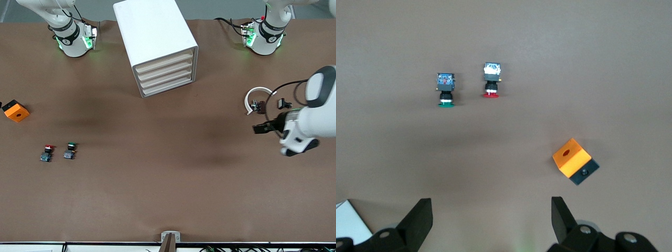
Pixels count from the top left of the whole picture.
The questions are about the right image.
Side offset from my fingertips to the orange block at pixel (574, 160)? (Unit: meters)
Should be 0.170 meters right.
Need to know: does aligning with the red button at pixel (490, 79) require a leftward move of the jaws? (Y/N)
Y.
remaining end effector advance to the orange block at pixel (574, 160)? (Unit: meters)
0.289 meters.
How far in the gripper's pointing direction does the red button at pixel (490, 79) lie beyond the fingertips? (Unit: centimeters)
The red button at pixel (490, 79): 30.9 centimeters.
